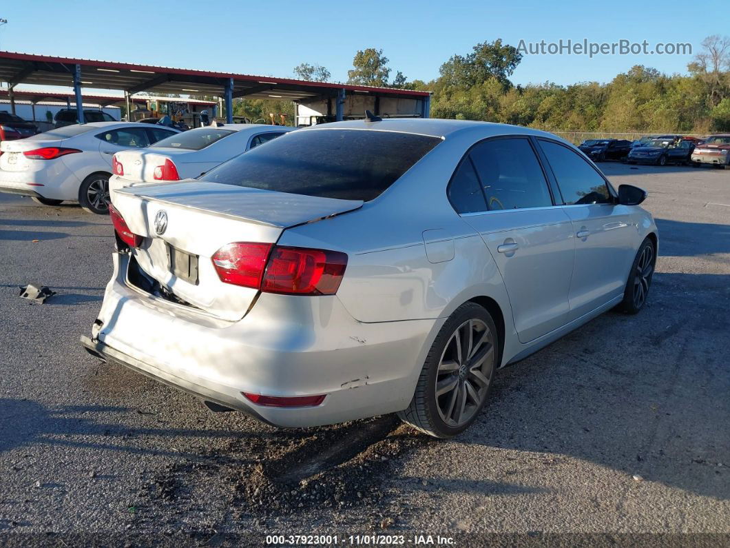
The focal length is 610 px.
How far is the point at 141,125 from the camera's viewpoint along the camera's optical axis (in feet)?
35.1

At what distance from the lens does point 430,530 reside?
251 cm

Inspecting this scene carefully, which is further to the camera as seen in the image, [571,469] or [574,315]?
[574,315]

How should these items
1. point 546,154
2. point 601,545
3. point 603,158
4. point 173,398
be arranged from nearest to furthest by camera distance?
point 601,545 < point 173,398 < point 546,154 < point 603,158

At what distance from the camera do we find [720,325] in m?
5.38

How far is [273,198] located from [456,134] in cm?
122

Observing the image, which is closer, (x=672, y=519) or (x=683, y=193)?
(x=672, y=519)

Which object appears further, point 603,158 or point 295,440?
point 603,158

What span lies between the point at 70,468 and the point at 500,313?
2334 millimetres

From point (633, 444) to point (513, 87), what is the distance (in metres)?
81.1

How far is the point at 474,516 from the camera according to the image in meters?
2.61

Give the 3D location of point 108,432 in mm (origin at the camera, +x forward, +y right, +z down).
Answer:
(3150, -1328, 820)

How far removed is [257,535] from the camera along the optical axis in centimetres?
241

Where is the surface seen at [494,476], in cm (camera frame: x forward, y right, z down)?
(293, 62, 98)

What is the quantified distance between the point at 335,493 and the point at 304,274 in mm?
1008

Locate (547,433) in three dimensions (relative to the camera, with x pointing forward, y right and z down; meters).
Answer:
(3.38, 1.01, 0.89)

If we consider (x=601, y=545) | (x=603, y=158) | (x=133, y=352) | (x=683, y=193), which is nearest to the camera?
(x=601, y=545)

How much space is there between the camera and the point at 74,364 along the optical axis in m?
3.98

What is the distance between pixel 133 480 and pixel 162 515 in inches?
12.6

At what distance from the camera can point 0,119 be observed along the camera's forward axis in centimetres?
2720

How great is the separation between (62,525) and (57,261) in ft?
16.0

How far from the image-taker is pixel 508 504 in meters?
2.71

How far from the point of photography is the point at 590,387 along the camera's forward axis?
13.2ft
